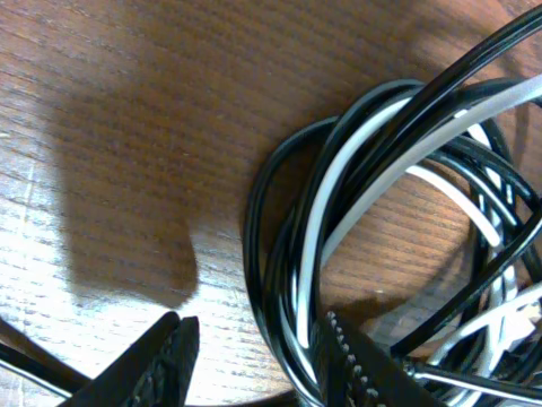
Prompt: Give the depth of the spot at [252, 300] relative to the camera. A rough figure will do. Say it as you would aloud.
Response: Eleven centimetres.

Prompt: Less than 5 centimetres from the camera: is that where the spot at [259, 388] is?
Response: No.

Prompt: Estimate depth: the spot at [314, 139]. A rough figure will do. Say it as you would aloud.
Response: Ten centimetres.

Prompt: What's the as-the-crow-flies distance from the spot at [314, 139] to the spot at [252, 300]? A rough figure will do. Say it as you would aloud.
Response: Five centimetres.

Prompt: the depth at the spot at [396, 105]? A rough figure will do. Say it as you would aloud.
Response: Nine centimetres.

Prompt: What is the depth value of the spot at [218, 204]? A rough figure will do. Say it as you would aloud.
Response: Ten centimetres.

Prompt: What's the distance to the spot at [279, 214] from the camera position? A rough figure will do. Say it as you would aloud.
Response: Ten centimetres.

